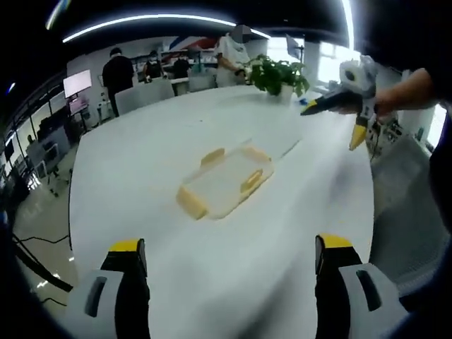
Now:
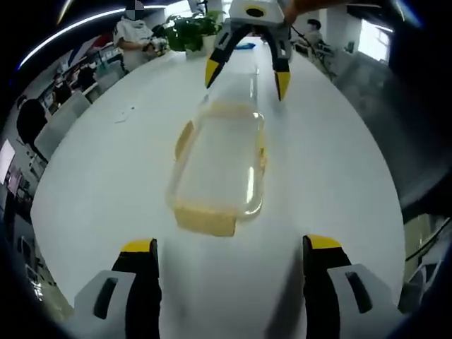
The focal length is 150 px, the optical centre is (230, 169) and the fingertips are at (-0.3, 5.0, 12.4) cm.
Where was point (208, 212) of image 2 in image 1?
[195, 200]
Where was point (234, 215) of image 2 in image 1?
[206, 209]
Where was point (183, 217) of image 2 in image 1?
[180, 193]
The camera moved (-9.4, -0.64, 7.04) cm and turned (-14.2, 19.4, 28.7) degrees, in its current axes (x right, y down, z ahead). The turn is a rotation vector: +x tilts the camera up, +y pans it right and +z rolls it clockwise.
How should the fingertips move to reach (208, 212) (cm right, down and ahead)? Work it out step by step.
Same point in image 1: (195, 200)
Lens distortion: small
Without the rotation = (195, 200) rotated by (14.2, -19.4, -28.7) degrees = (152, 193)
Disparity in x = 152 - 208 = -56 px
Pixels from centre = 152 - 230 = -78 px
Depth = (focal length * move right - pixels from centre * move ahead) / disparity = (150 * (-9.4) - (-78) * 7.04) / (-56) = (-1410 - (-549.12)) / (-56) = -860.88 / (-56) = 15.4 cm
Right of the camera ≈ -2.3 cm
Down from the camera ≈ 4.7 cm
Offset = (right, down, depth) - fingertips = (-2.3, 4.7, 15.4) - (-0.3, 5.0, 12.4) = (-2.0, -0.3, 3.0) cm
Between the fingers? no
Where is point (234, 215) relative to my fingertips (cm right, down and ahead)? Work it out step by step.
Same point in image 1: (206, 209)
Lens distortion: small
Without the rotation = (206, 209) rotated by (14.2, -19.4, -28.7) degrees = (168, 194)
Disparity in x = 168 - 234 = -66 px
Pixels from centre = 168 - 230 = -62 px
Depth = (focal length * move right - pixels from centre * move ahead) / disparity = (150 * (-9.4) - (-62) * 7.04) / (-66) = (-1410 - (-436.48)) / (-66) = -973.52 / (-66) = 14.8 cm
Right of the camera ≈ 0.5 cm
Down from the camera ≈ 4.7 cm
Offset = (right, down, depth) - fingertips = (0.5, 4.7, 14.8) - (-0.3, 5.0, 12.4) = (0.8, -0.3, 2.4) cm
Between the fingers? no
